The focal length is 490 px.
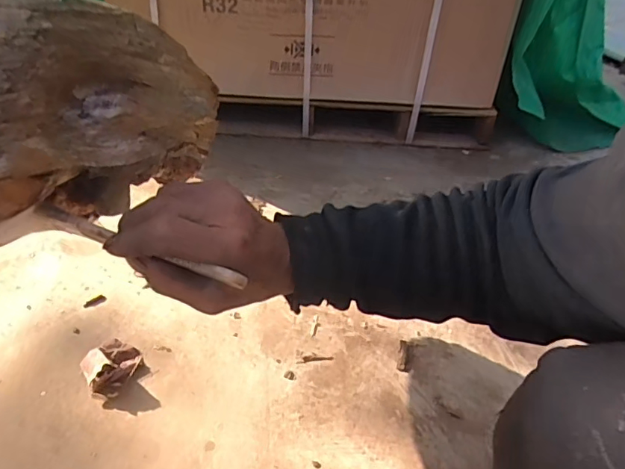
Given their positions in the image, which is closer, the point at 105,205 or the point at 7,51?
the point at 7,51

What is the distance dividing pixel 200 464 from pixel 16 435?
10.02 inches

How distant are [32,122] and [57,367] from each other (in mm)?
563

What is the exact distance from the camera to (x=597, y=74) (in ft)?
4.782

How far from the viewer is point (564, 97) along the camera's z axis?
148.9 centimetres

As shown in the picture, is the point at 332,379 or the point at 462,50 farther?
the point at 462,50

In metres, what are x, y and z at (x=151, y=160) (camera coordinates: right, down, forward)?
(-0.122, -0.056, 0.366)

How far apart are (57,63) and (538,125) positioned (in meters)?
1.459

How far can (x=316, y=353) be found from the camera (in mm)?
791

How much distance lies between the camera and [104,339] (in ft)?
2.559

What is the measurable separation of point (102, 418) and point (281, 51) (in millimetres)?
1046

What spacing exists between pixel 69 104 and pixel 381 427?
1.881ft

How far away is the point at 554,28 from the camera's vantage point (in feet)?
4.323

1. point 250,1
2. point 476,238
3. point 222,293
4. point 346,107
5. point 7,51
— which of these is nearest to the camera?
point 7,51

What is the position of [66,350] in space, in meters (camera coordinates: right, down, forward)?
(-0.392, 0.185, 0.759)

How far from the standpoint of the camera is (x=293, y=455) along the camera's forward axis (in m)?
0.645

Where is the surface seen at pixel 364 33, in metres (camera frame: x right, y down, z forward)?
(0.138, -0.546, 1.354)

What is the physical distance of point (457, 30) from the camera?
1370 mm

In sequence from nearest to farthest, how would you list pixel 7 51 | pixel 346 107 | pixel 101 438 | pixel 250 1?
pixel 7 51 < pixel 101 438 < pixel 250 1 < pixel 346 107

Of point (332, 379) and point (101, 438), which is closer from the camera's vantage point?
point (101, 438)

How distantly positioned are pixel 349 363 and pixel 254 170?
26.62 inches

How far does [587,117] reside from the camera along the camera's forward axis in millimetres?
1535

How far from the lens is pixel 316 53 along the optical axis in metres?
1.373
